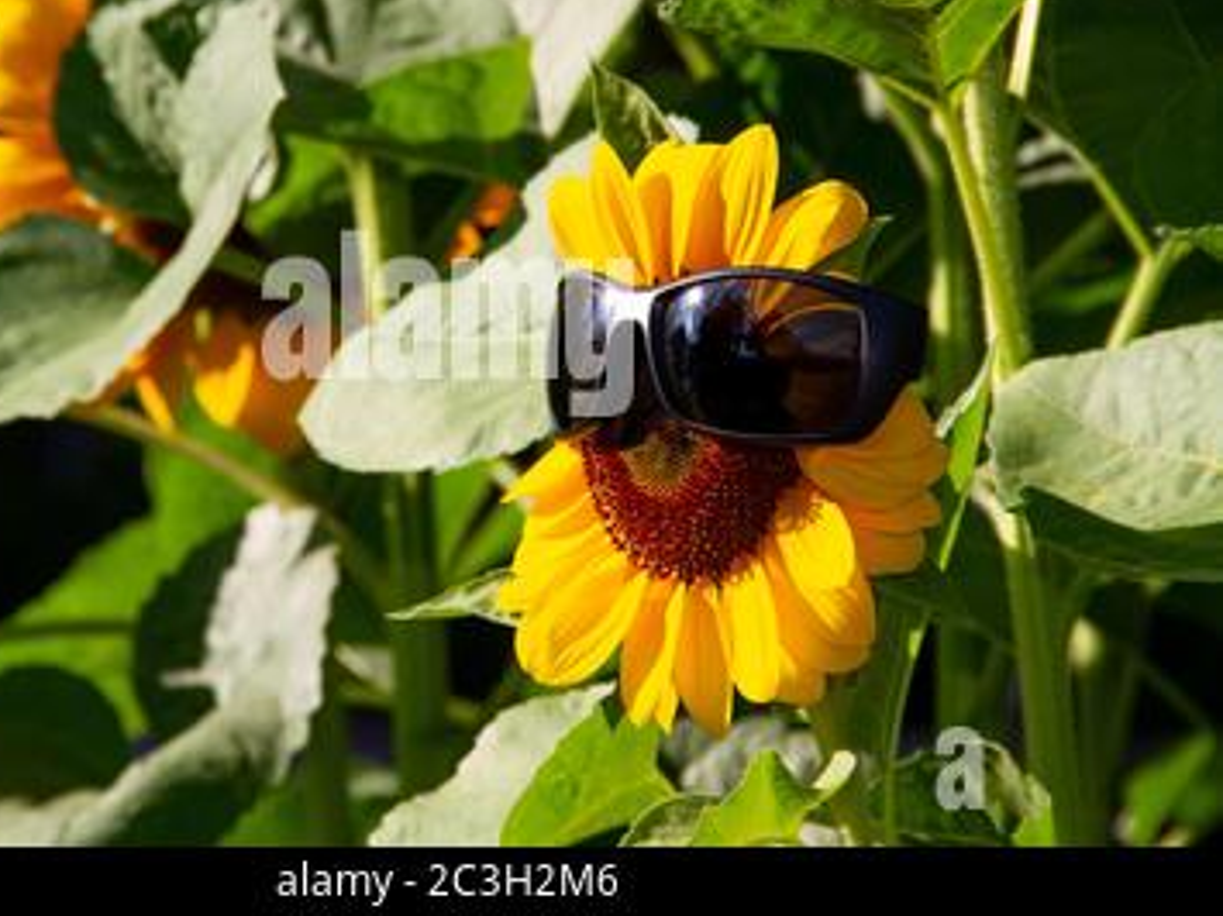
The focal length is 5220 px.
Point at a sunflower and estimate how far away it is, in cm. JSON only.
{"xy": [707, 501], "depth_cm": 189.8}
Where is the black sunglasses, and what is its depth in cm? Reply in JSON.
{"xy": [732, 356], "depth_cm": 184.6}
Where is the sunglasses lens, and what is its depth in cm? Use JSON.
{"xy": [763, 356], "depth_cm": 184.4}
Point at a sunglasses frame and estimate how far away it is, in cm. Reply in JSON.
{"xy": [873, 370], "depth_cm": 184.3}
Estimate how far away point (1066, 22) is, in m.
2.10
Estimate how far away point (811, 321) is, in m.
1.85
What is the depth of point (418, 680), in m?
2.37
